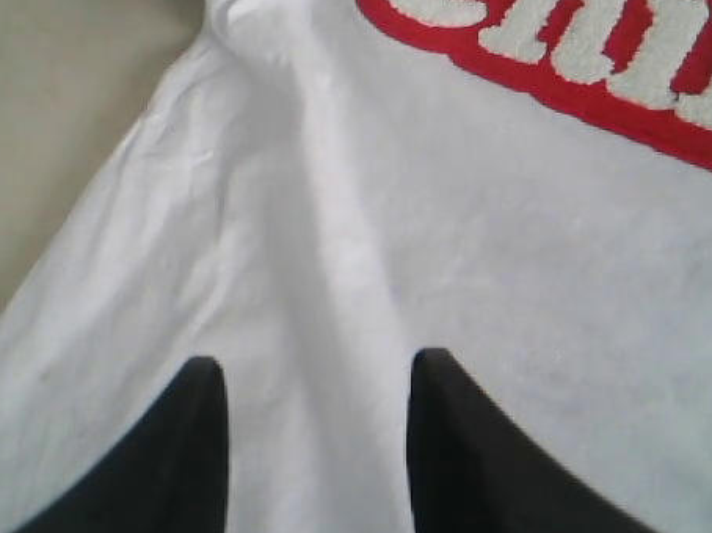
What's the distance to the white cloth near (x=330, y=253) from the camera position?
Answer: 11.9in
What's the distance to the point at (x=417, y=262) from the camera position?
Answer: 11.5in
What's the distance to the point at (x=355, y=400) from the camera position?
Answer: 11.3in
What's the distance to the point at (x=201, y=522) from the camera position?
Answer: 3.8in
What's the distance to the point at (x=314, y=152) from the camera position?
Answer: 12.4in
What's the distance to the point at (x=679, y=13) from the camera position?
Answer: 11.1in
